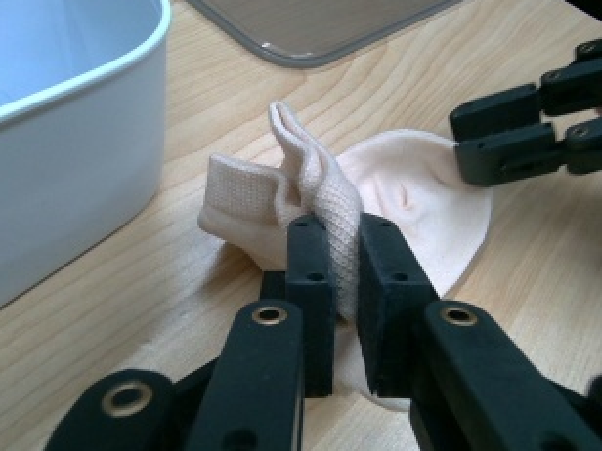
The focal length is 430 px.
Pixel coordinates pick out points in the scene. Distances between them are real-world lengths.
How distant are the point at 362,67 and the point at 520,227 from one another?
136 millimetres

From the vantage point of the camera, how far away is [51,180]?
0.114 m

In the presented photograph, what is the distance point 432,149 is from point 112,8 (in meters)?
0.140

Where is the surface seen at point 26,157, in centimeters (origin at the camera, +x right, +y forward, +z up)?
(-6.6, 10.1, 1.7)

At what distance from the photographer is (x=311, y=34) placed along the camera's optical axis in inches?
10.85

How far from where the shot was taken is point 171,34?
0.246 metres

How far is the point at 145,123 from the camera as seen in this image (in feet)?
0.439

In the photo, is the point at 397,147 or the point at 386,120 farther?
the point at 386,120

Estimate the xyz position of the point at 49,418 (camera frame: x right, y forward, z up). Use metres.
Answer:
(-0.076, 0.127, -0.059)

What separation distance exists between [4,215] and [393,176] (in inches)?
5.78

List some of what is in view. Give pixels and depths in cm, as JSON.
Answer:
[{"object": "pale sock", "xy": [411, 200], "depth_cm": 19.3}, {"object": "white compartment box", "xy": [0, 186], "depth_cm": 10.2}]

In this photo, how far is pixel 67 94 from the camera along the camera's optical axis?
0.098 meters

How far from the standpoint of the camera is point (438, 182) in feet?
0.650

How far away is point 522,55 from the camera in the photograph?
0.335 metres

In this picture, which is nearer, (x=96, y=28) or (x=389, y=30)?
(x=96, y=28)

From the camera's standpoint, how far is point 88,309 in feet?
0.484

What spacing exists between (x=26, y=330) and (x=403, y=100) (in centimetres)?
22.7

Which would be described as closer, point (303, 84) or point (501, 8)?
point (303, 84)
